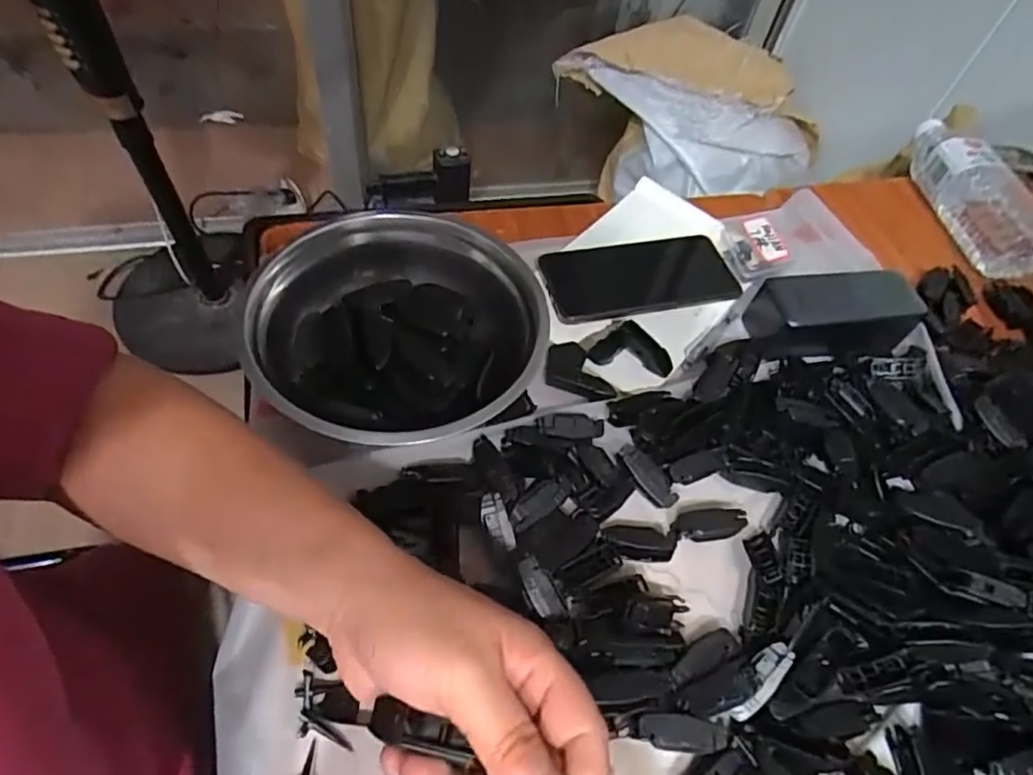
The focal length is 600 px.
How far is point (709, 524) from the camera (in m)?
0.40
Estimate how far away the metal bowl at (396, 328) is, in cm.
43.3
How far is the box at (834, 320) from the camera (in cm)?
49.4
